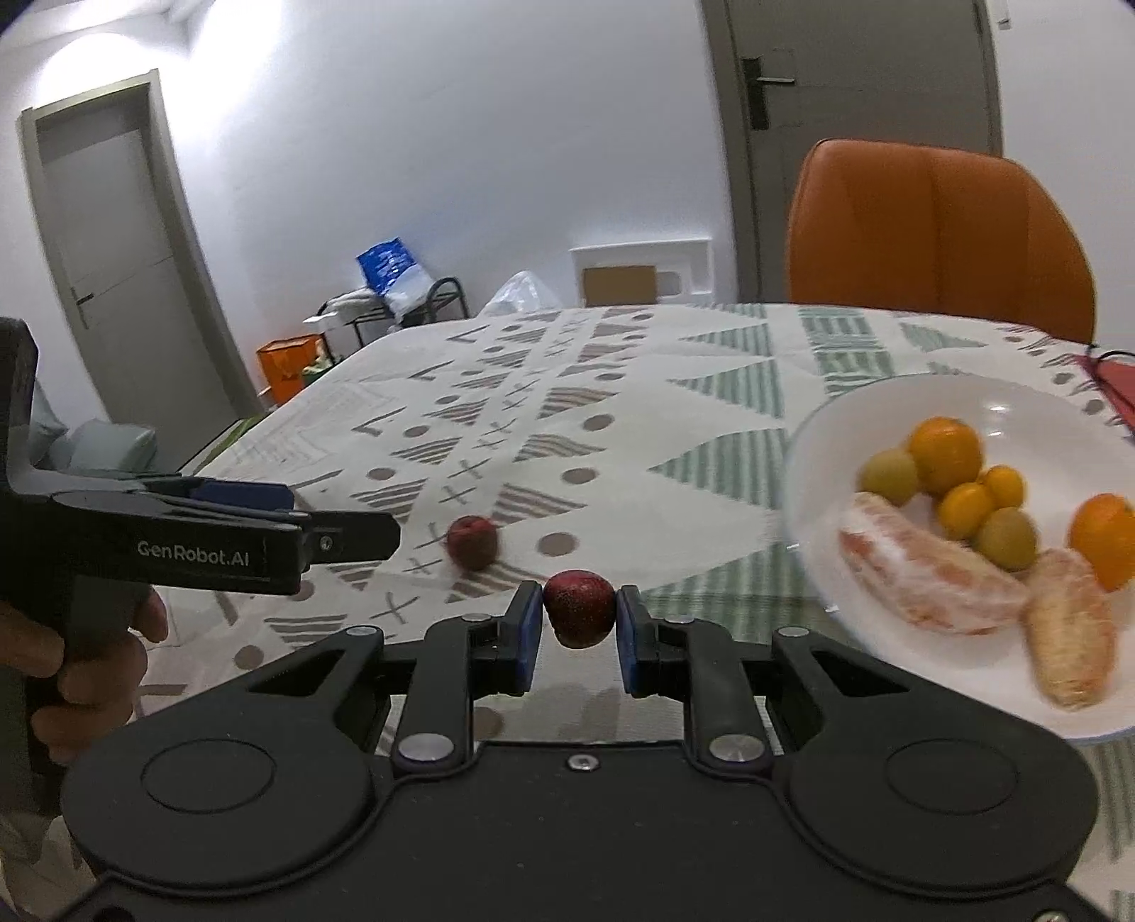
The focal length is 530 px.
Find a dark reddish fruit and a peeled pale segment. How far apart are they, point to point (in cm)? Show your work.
Dark reddish fruit: at (577, 596), depth ≈ 12.8 cm
Peeled pale segment: at (931, 581), depth ≈ 14.9 cm
Gap across the image ≈ 12.0 cm
Depth gap = 14.9 − 12.8 = 2.1 cm
Distance = √(gap across the image² + depth gap²) = √(12.0² + 2.1²) = 12.2 cm
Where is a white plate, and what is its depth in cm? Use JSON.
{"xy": [1006, 411], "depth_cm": 20.4}
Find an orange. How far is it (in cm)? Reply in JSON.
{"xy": [943, 446], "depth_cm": 19.0}
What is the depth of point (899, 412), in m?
0.224
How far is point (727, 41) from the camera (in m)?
1.103
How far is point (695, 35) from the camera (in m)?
1.126
